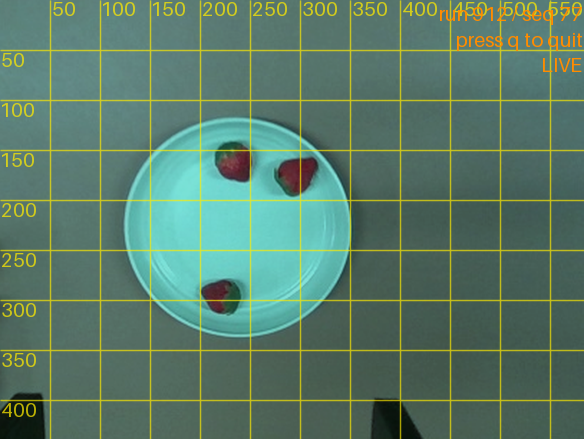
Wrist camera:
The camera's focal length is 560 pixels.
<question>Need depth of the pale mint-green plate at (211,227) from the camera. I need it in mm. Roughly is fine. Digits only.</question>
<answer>505</answer>
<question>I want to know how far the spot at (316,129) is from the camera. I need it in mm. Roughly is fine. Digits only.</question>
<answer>496</answer>
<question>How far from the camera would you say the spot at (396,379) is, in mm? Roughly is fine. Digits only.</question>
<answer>553</answer>
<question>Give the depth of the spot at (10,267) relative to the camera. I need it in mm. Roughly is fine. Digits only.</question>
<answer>510</answer>
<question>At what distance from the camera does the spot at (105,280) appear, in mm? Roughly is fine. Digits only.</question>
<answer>518</answer>
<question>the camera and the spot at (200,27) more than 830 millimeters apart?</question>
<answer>No.</answer>
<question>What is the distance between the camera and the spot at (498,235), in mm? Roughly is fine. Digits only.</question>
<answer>525</answer>
